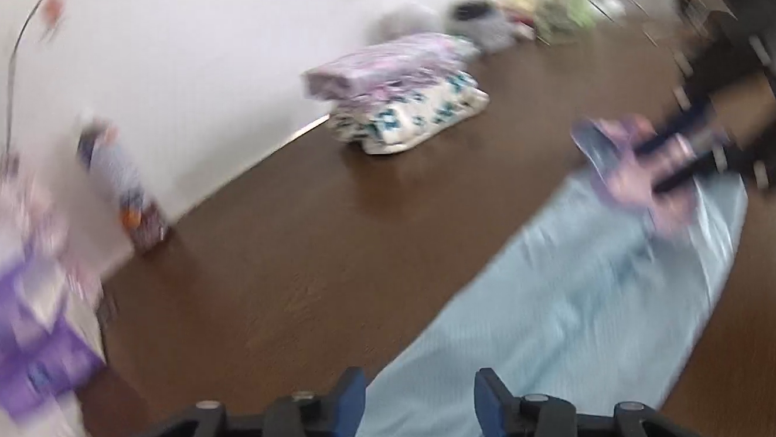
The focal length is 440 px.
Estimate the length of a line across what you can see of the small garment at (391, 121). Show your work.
True size ≈ 20.4 cm
Edge pixels: (336, 136), (488, 96)
Size in the image = sqrt((488 - 336)^2 + (136 - 96)^2) = 157 px
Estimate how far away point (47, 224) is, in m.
0.377
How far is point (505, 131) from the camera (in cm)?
46.2
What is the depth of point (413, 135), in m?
0.495
